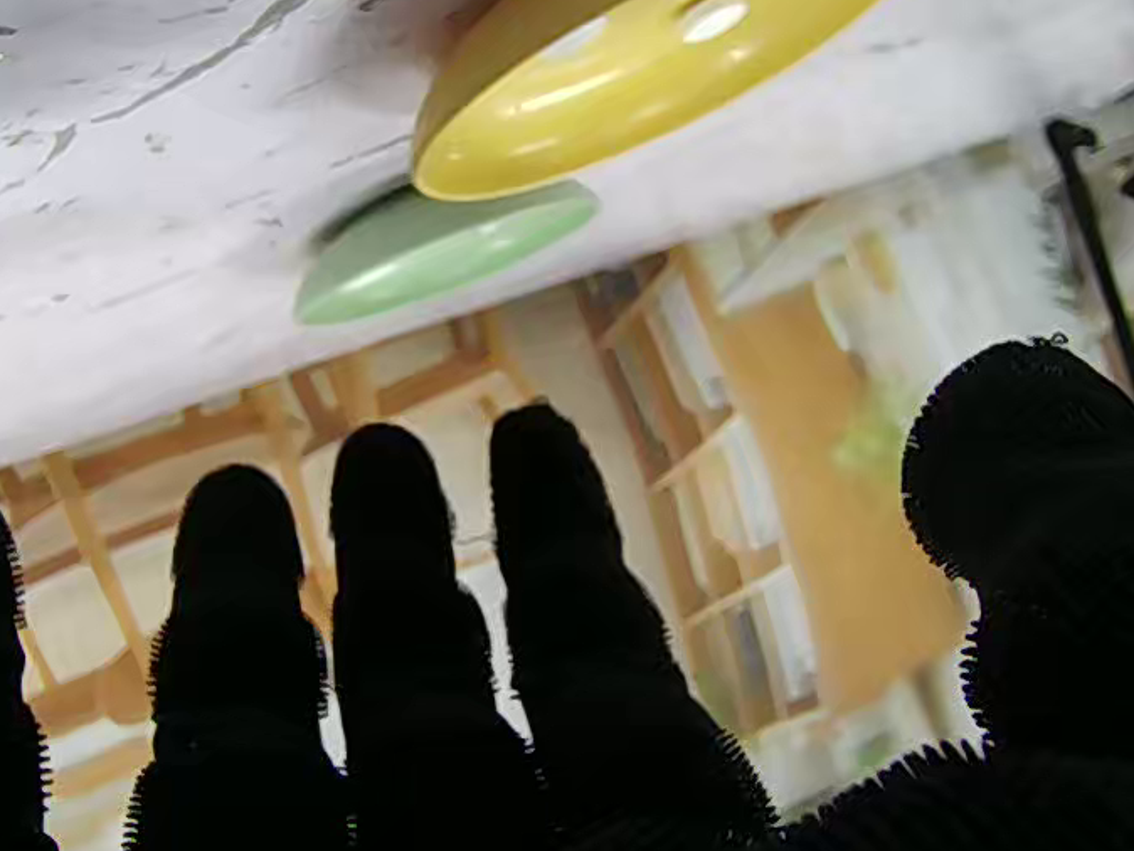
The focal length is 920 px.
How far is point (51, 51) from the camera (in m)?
0.124
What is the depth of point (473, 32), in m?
0.151
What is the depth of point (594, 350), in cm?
67.2
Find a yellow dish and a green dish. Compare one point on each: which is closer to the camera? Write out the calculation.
Yellow dish: pixel (727, 24), depth: about 19.6 cm
Green dish: pixel (413, 248), depth: about 24.2 cm
Depths: 19.6 < 24.2
Answer: yellow dish
